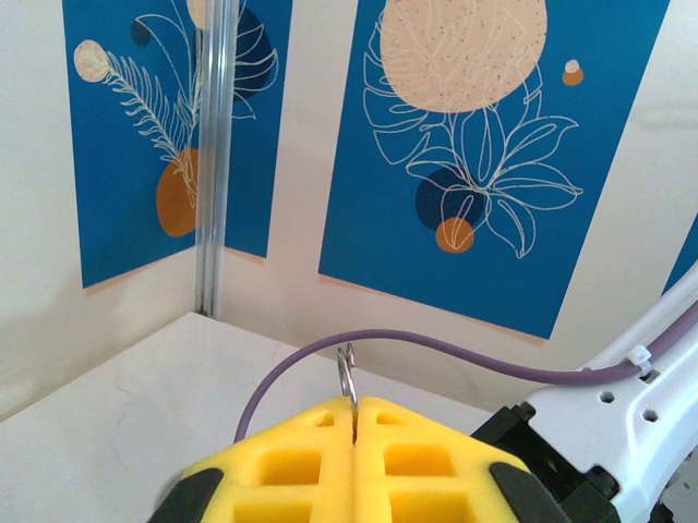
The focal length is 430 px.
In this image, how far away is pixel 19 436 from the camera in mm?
514

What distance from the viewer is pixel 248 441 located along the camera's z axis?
7.3 centimetres

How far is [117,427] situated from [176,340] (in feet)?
0.713

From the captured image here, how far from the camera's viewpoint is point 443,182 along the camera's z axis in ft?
2.267

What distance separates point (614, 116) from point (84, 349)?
843 mm

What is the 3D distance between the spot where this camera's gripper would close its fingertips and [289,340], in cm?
80.3

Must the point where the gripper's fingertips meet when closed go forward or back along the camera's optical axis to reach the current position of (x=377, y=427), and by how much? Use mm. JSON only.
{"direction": "back", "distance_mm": 17}

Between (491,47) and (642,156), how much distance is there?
26.2 cm

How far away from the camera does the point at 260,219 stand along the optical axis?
82.4 cm

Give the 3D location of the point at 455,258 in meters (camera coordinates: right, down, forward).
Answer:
(0.177, -0.003, 0.718)

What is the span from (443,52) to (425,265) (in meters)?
0.335

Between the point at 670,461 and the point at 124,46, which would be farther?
the point at 124,46

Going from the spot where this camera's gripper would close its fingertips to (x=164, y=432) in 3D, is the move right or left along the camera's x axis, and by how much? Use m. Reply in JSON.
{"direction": "left", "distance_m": 0.244}

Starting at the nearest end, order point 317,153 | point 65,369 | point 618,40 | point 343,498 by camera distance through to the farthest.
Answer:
point 343,498
point 618,40
point 65,369
point 317,153

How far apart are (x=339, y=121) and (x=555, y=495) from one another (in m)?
0.638

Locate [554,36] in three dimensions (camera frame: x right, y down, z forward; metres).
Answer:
(0.284, -0.311, 0.588)

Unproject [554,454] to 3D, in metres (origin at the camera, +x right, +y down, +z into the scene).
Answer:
(0.097, 0.092, 0.202)

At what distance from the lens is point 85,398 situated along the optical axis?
0.588 metres

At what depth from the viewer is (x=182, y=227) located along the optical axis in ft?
2.621

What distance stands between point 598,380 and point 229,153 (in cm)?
73.8

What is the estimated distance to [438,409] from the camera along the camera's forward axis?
68.7cm

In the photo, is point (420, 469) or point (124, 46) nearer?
point (420, 469)

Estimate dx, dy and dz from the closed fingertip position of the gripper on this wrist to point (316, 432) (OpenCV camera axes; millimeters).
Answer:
(-7, -5, -18)

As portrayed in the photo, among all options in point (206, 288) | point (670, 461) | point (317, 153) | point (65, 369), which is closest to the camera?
point (670, 461)

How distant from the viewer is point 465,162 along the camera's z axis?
67.2cm

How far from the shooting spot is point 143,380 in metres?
0.644
